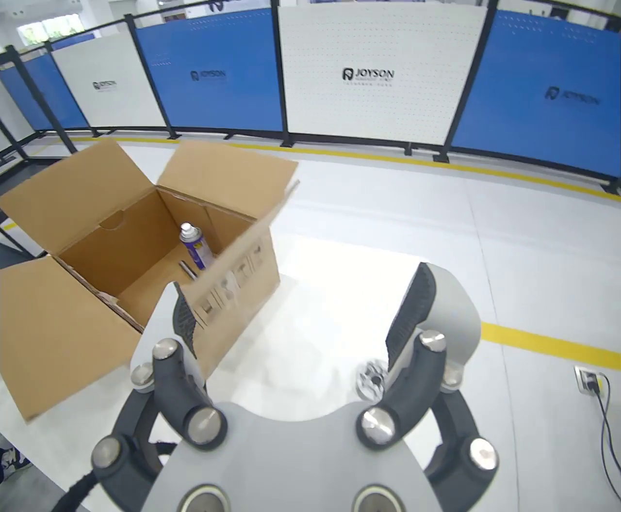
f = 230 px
The can located at 192,242 is at a depth of 47.0 centimetres.
As for the box located at 73,301 and the spot at 174,199, the farther away is the spot at 174,199.
Of the spot at 549,379 and the spot at 268,99, the one sitting further away is the spot at 268,99.
The range from the camera to the spot at 470,311 is 7.8 centimetres.
From the lens, the spot at 309,366 is about 38.7 centimetres away.
The Euclidean distance from the box located at 73,301 to the can located at 192,242 measures 21.1 centimetres.
The z-distance from the camera to the spot at 502,64 is 148.8 centimetres.
